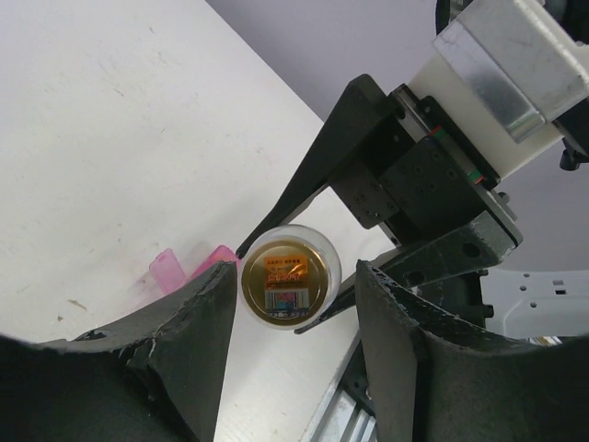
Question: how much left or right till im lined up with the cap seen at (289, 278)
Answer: Looks like 2 mm to the left.

